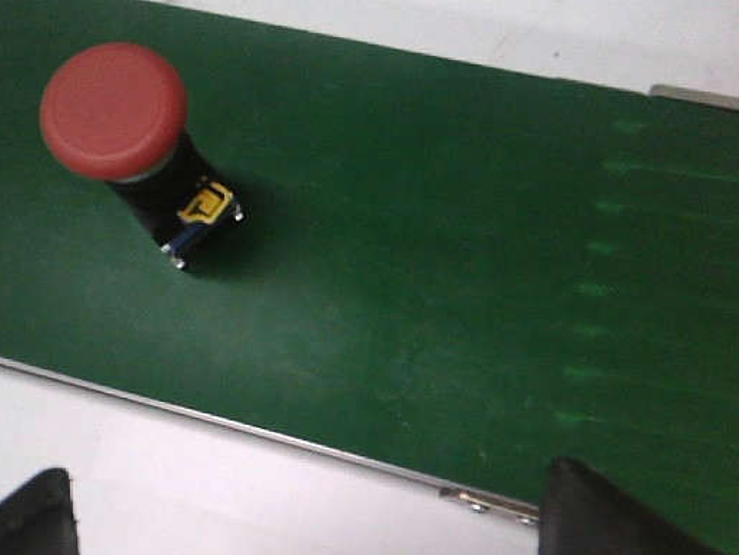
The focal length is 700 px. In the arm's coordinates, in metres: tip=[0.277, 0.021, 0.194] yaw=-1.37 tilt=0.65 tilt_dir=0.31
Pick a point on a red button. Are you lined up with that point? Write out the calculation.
Red button: pixel (115, 102)
Going straight down, the gripper lands at: (361, 525)
Offset right in the image ≈ -0.049 m
Offset up in the image ≈ 0.099 m
Image right, in the arm's axes = (cos(yaw), sin(yaw)) = (cos(-1.37), sin(-1.37)) = (0.199, -0.980)
Image up, in the arm's axes = (-sin(yaw), cos(yaw)) = (0.980, 0.199)
Move = offset right × image right + offset up × image up = -0.049 × (0.199, -0.980) + 0.099 × (0.980, 0.199) = (0.087, 0.068) m
Target = tip + move = (0.277, 0.021) + (0.087, 0.068) = (0.364, 0.089) m
Distance to move = √(0.087² + 0.068²) = 0.110 m
Lined up (within 0.02 m)? 0.110 ≥ 0.02, so no
